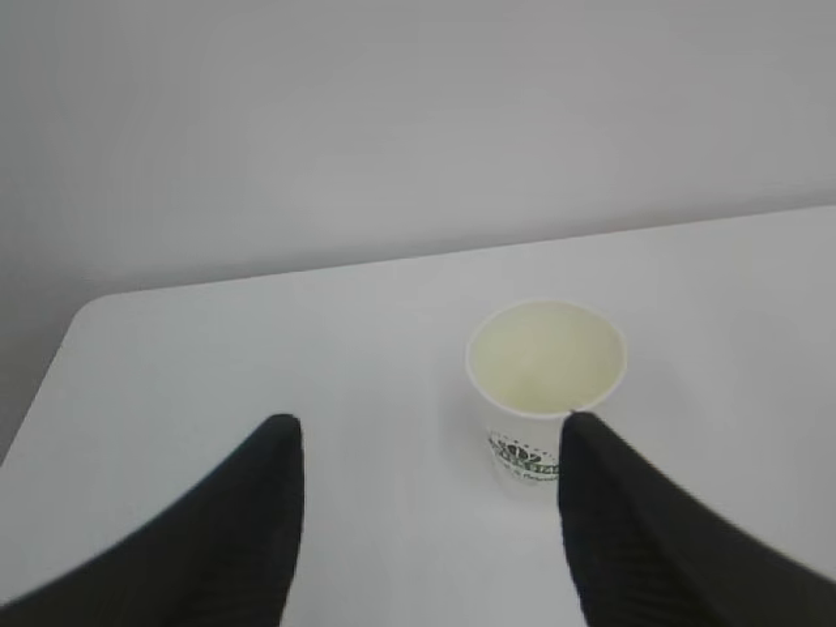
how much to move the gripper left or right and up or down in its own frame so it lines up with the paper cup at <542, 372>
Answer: Right: 7.9 centimetres, down: 13.3 centimetres.
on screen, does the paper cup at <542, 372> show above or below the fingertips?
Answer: Above.
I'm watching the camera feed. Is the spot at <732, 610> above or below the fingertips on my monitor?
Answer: Below.
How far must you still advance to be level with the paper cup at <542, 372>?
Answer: 28.3 centimetres.
